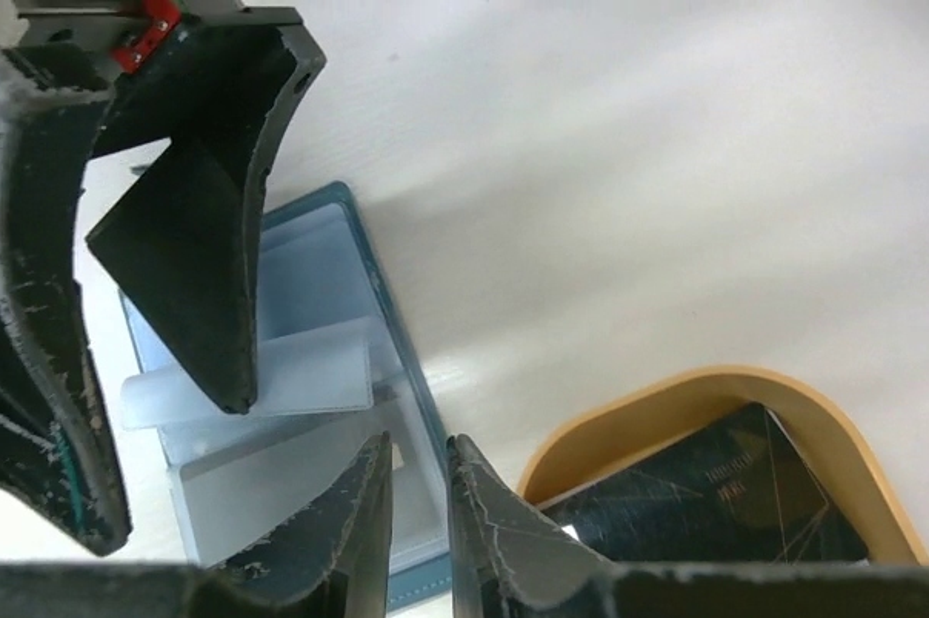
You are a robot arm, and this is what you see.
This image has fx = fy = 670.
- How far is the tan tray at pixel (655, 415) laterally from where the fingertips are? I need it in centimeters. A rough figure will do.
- 7 cm right, more or less.
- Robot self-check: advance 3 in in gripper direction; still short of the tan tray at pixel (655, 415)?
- no
